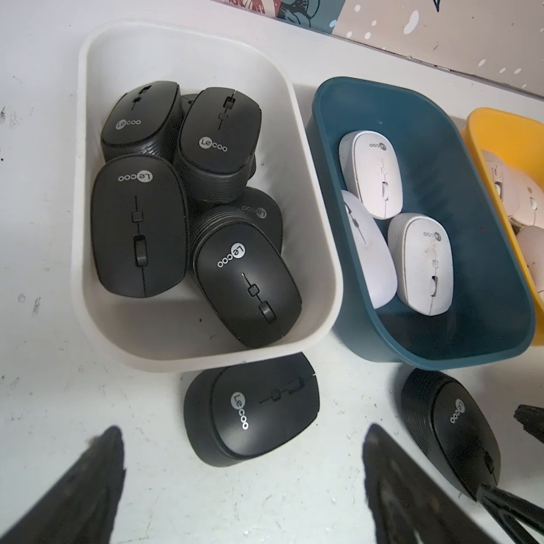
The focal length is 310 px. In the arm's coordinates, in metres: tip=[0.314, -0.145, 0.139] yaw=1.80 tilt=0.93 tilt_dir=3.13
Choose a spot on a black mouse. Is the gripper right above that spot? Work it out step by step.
Black mouse: at (251, 405)
Going straight down, the gripper lands at: (188, 426)
Gap right in the image ≈ 0.037 m
Gap up in the image ≈ 0.012 m
Image right, in the arm's axes = (cos(yaw), sin(yaw)) = (cos(1.80), sin(1.80)) = (-0.227, 0.974)
Image up, in the arm's axes = (-sin(yaw), cos(yaw)) = (-0.974, -0.227)
Move = gap right * image right + gap up * image up = 0.037 * (-0.227, 0.974) + 0.012 * (-0.974, -0.227) = (-0.020, 0.033) m
Goal = tip + move = (0.314, -0.145) + (-0.020, 0.033) = (0.294, -0.112) m
Distance to move = sqrt((-0.020)^2 + 0.033^2) = 0.039 m
Lined up (within 0.02 m)? 0.039 >= 0.02, so no
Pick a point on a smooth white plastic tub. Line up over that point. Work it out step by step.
Smooth white plastic tub: at (167, 325)
Going straight down, the gripper lands at: (188, 426)
Gap right in the image ≈ -0.017 m
Gap up in the image ≈ 0.062 m
Image right, in the arm's axes = (cos(yaw), sin(yaw)) = (cos(1.80), sin(1.80)) = (-0.227, 0.974)
Image up, in the arm's axes = (-sin(yaw), cos(yaw)) = (-0.974, -0.227)
Move = gap right * image right + gap up * image up = -0.017 * (-0.227, 0.974) + 0.062 * (-0.974, -0.227) = (-0.057, -0.031) m
Goal = tip + move = (0.314, -0.145) + (-0.057, -0.031) = (0.257, -0.176) m
Distance to move = sqrt((-0.057)^2 + (-0.031)^2) = 0.065 m
Lined up before moving (within 0.02 m)? 0.065 >= 0.02, so no
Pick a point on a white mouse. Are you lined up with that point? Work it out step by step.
White mouse: at (369, 161)
Going straight down, the gripper lands at: (188, 426)
Gap right in the image ≈ 0.160 m
Gap up in the image ≈ 0.221 m
Image right, in the arm's axes = (cos(yaw), sin(yaw)) = (cos(1.80), sin(1.80)) = (-0.227, 0.974)
Image up, in the arm's axes = (-sin(yaw), cos(yaw)) = (-0.974, -0.227)
Move = gap right * image right + gap up * image up = 0.160 * (-0.227, 0.974) + 0.221 * (-0.974, -0.227) = (-0.252, 0.106) m
Goal = tip + move = (0.314, -0.145) + (-0.252, 0.106) = (0.062, -0.039) m
Distance to move = sqrt((-0.252)^2 + 0.106^2) = 0.273 m
Lined up (within 0.02 m)? 0.273 >= 0.02, so no
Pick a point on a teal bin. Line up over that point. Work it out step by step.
Teal bin: at (484, 331)
Going straight down, the gripper lands at: (188, 426)
Gap right in the image ≈ 0.248 m
Gap up in the image ≈ 0.067 m
Image right, in the arm's axes = (cos(yaw), sin(yaw)) = (cos(1.80), sin(1.80)) = (-0.227, 0.974)
Image up, in the arm's axes = (-sin(yaw), cos(yaw)) = (-0.974, -0.227)
Move = gap right * image right + gap up * image up = 0.248 * (-0.227, 0.974) + 0.067 * (-0.974, -0.227) = (-0.122, 0.226) m
Goal = tip + move = (0.314, -0.145) + (-0.122, 0.226) = (0.192, 0.081) m
Distance to move = sqrt((-0.122)^2 + 0.226^2) = 0.257 m
Lined up before moving (within 0.02 m)? 0.257 >= 0.02, so no
